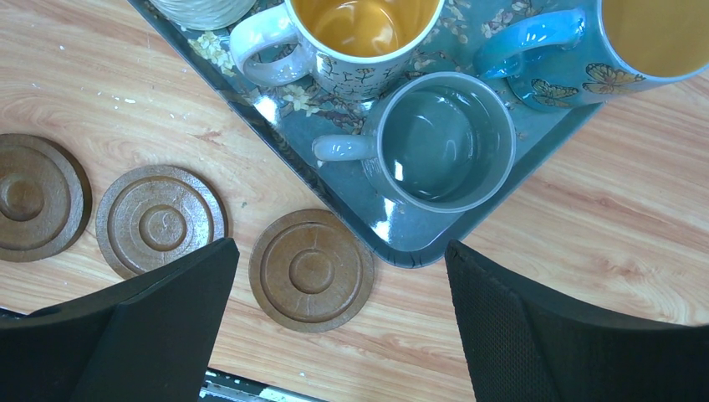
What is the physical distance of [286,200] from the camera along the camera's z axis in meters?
0.32

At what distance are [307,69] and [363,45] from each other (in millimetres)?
61

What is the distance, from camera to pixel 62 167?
0.30m

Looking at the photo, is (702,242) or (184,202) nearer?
(184,202)

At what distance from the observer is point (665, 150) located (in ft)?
1.06

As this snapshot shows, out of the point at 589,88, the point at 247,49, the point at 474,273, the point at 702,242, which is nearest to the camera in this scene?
the point at 474,273

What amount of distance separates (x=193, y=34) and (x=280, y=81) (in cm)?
9.9

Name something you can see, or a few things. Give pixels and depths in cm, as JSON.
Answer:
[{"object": "grey cup", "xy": [443, 138], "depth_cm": 31.1}]

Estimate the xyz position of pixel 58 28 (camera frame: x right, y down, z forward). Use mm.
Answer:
(-247, -144, 301)

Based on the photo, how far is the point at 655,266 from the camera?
333 mm

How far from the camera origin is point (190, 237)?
0.31 m

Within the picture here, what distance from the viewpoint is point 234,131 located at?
0.31 m

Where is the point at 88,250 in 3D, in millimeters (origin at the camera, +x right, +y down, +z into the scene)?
(-233, 46, 316)

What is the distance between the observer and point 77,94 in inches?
12.03

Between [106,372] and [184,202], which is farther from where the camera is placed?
[184,202]

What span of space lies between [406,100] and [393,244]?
0.13 m

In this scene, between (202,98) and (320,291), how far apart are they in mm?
197

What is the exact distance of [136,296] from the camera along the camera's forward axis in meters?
0.08
